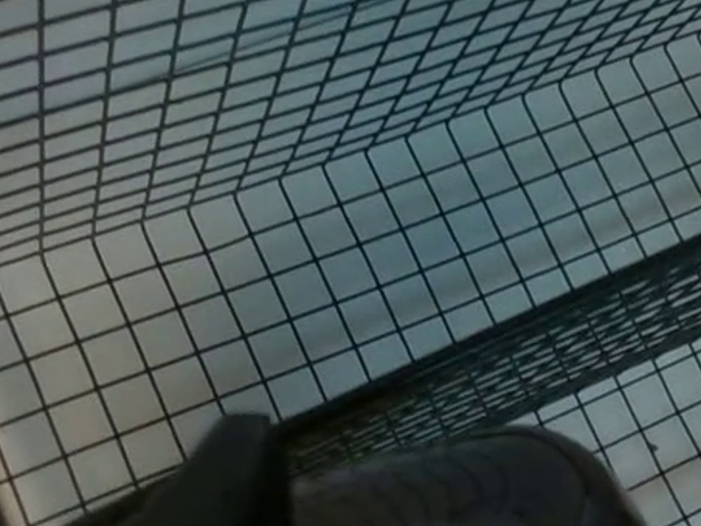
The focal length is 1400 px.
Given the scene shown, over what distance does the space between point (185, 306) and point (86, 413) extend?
0.137ft

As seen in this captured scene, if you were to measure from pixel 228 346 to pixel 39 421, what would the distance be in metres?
0.056

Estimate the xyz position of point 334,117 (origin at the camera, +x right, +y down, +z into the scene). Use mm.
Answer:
(-5, -44, 423)

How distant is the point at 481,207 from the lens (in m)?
0.453

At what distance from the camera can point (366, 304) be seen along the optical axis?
17.13 inches

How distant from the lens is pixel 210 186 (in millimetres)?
431

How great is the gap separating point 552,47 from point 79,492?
197mm

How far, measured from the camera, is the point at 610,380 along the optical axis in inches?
17.39

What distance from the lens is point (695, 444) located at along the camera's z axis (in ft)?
1.455

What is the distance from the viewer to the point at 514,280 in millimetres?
448

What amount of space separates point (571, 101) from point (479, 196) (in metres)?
0.051

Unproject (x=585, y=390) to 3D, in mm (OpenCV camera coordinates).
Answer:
(74, 40, 438)

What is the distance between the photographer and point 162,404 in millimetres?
413

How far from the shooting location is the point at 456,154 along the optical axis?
0.457 metres

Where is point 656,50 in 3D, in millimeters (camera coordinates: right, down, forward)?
(108, -75, 486)

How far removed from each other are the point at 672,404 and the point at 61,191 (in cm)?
20.1

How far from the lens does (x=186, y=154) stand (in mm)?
406
